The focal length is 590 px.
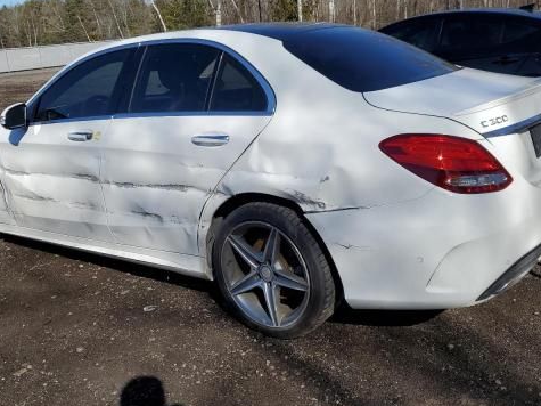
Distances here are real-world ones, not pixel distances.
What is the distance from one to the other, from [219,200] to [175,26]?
116ft

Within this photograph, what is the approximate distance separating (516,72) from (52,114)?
5.15 m

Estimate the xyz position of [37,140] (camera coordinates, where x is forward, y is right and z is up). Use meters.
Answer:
(4.13, -1.66, 0.44)

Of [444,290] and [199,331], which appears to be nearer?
[444,290]

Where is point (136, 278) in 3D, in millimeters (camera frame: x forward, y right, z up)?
(4136, -943, -530)

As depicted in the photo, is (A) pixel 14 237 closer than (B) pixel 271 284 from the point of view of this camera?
No

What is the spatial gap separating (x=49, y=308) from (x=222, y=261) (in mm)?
1325

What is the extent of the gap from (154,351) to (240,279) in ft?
1.96

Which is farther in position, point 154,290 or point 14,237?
point 14,237

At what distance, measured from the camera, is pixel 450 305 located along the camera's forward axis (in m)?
2.67

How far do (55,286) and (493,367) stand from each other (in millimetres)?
2854

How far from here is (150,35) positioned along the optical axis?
3.76 meters

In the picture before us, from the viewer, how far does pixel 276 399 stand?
2708 mm

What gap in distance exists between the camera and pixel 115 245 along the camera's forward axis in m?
3.81

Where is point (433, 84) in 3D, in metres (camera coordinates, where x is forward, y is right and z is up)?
(3.01, 0.83, 0.60)

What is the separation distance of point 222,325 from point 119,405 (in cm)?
81

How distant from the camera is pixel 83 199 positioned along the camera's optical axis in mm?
3851

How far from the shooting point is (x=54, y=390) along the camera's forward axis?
9.50 feet

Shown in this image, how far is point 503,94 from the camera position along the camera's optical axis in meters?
2.83

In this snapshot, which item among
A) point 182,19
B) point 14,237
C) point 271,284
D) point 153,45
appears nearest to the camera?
point 271,284

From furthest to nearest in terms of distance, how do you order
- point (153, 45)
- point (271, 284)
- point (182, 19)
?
point (182, 19) > point (153, 45) > point (271, 284)

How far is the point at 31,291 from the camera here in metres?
4.07

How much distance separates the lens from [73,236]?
407 centimetres
